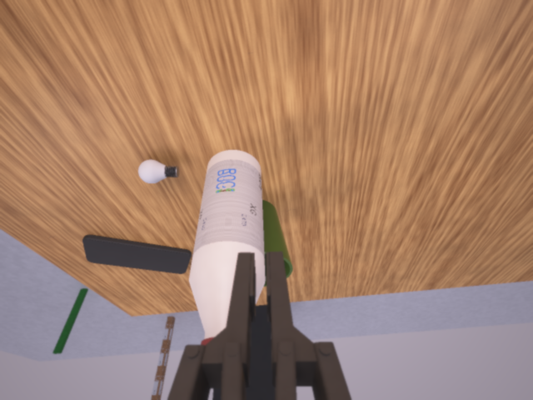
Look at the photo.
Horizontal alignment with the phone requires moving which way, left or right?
left
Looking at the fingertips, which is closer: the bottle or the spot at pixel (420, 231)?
bottle
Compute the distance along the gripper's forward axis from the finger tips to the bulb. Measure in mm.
129
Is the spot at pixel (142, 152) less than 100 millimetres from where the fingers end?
no
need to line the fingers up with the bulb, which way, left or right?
left
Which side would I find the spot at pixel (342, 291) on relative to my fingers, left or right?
right
